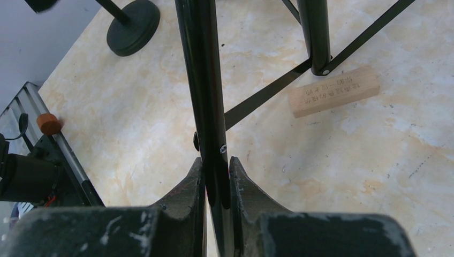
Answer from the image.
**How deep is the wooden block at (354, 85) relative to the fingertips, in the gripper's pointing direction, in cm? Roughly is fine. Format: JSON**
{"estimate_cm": 8}

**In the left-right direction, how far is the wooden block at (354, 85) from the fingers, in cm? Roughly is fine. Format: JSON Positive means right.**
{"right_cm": 12}

